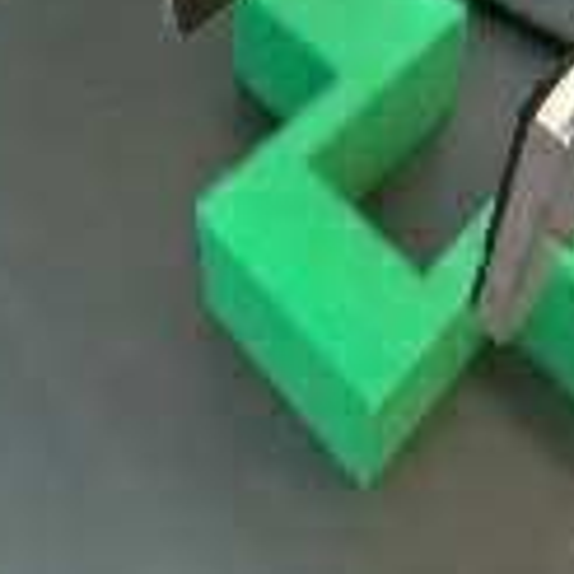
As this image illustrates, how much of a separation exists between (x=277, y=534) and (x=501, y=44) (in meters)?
0.159

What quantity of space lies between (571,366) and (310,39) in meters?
0.100

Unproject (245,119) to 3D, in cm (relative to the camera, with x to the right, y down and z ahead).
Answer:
(-1.4, -4.2, 24.1)

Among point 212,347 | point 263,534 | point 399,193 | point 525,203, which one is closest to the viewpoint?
point 525,203

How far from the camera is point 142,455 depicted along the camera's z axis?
7.28 inches

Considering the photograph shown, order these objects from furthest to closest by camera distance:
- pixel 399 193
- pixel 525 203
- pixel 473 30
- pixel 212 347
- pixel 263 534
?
pixel 473 30
pixel 399 193
pixel 212 347
pixel 263 534
pixel 525 203

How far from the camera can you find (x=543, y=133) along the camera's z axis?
10.7 centimetres

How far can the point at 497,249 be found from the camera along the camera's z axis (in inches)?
4.97

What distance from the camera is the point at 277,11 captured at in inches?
8.64

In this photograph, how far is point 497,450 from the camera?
0.607 ft

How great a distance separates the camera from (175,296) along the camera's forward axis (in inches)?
8.18

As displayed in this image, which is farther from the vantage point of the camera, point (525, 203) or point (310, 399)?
point (310, 399)

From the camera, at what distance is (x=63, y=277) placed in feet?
0.691

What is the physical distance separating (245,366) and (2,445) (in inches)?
2.50

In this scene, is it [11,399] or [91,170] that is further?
[91,170]

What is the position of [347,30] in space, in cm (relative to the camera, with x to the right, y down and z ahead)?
(1.8, -5.7, 21.6)

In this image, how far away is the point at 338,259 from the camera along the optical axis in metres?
0.175

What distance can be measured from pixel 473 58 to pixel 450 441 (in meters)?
0.116

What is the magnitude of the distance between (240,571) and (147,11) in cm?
16.4

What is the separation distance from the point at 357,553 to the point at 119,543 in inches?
2.22

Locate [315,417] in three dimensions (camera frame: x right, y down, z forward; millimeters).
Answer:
(7, 24, 183)

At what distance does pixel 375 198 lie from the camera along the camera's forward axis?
8.85 inches

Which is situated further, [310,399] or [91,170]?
[91,170]
